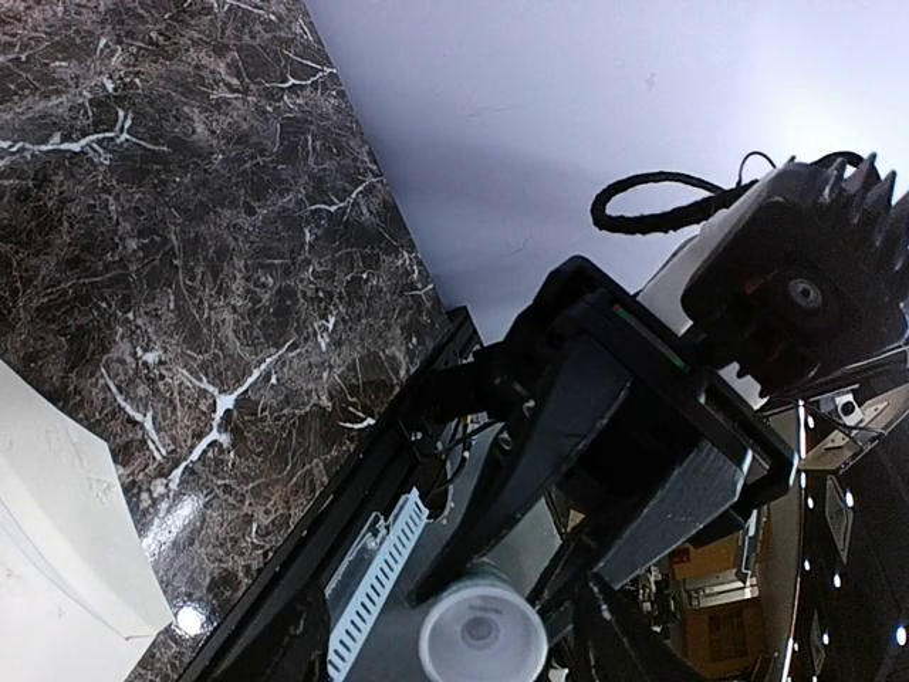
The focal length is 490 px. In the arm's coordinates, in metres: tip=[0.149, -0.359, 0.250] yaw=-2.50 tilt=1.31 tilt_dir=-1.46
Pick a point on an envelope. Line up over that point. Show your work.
Envelope: pixel (83, 604)
Where the gripper would land: (453, 601)
Error right in the image ≈ 0.015 m (measured parallel to the ground, though from here the point appears left of the landing spot)
Error up in the image ≈ -0.021 m
Image right, in the arm's axes = (cos(yaw), sin(yaw)) = (cos(-2.50), sin(-2.50)) = (-0.801, -0.598)
Image up, in the arm's axes = (-sin(yaw), cos(yaw)) = (0.598, -0.801)
Move = error right × image right + error up × image up = 0.015 × (-0.801, -0.598) + (-0.021) × (0.598, -0.801) = (-0.025, 0.008) m
Target = tip + move = (0.149, -0.359) + (-0.025, 0.008) = (0.124, -0.351) m
Length of the move = √((-0.025)² + 0.008²) = 0.026 m
Lined up to begin with (within 0.02 m)? 0.026 ≥ 0.02, so no
